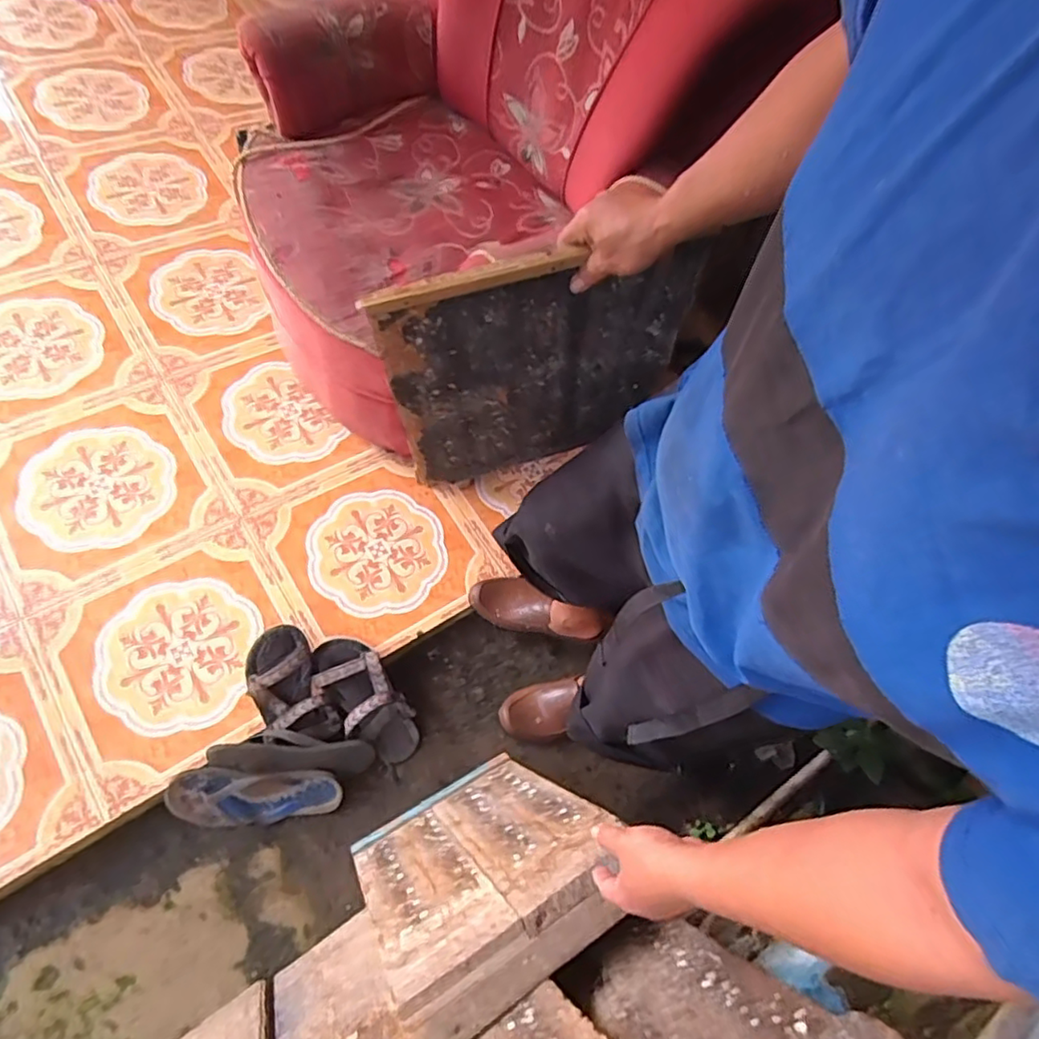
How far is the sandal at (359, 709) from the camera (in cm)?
113.5
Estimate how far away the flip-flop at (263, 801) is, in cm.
106.2
